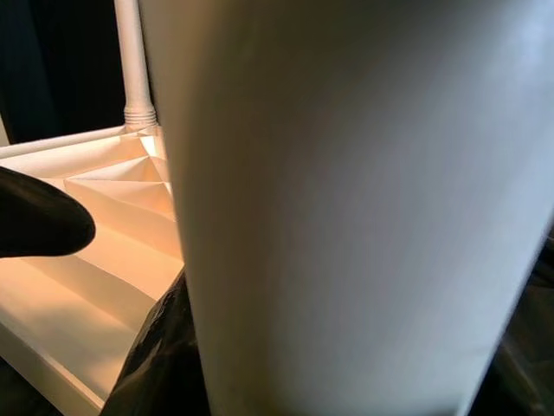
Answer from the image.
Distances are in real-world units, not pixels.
Operator: How far is it from the spot at pixel (112, 139) over to the spot at pixel (395, 123)? Spell it out.
Robot: Forty-six centimetres
Operator: is the spot at pixel (112, 139) further away than 100 centimetres from cam
Robot: No
Operator: Is the spot at pixel (124, 162) in front of the spot at pixel (499, 139), as seen from the camera?
Robot: No
Operator: What's the range from the camera to the spot at pixel (395, 123)? Spell it out.
Robot: Four centimetres
Operator: distance from camera to the spot at pixel (62, 223)? Spell it out.
Robot: Ten centimetres
Operator: From the camera, how far is the spot at pixel (64, 218)? Spell it out.
Robot: Ten centimetres
Operator: Camera distance of the spot at pixel (237, 100)? Spell it out.
Robot: Five centimetres
